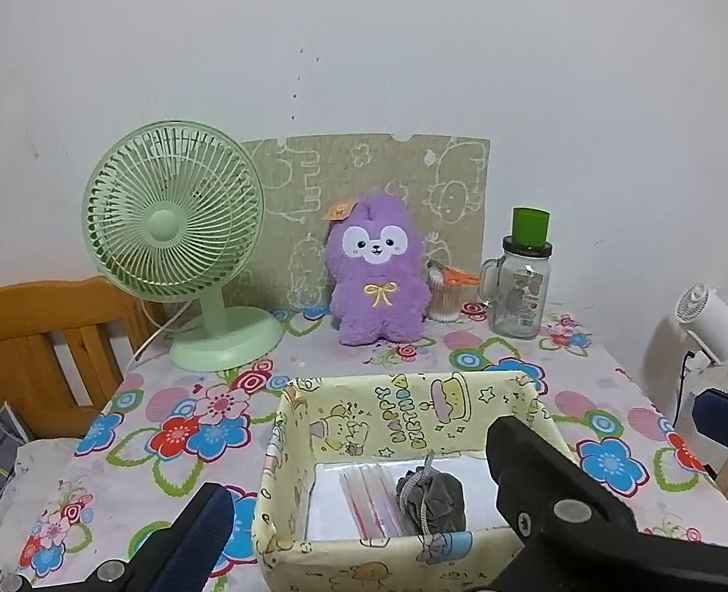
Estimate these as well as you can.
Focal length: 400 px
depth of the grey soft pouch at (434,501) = 0.235 meters.
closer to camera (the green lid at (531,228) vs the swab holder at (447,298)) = The green lid.
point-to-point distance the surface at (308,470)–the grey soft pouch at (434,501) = 0.114 meters.
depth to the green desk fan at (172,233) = 0.391 meters.
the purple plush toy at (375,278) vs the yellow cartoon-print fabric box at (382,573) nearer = The yellow cartoon-print fabric box.
